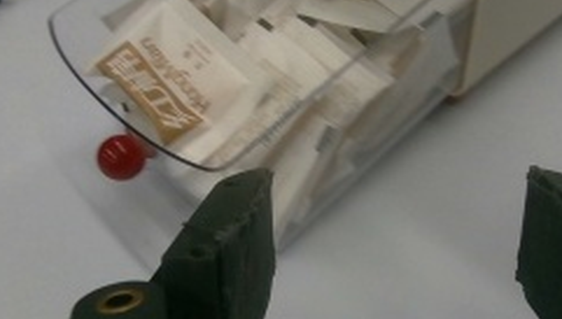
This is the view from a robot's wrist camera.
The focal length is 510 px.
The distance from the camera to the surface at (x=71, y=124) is 10 inches.
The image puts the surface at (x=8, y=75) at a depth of 12 inches.
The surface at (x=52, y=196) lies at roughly 9 inches from the camera.
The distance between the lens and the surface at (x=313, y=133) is 7 inches.
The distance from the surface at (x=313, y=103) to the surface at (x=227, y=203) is 4 inches.
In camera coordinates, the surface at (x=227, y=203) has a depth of 3 inches.
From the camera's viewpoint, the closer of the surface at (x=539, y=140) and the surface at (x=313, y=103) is the surface at (x=313, y=103).
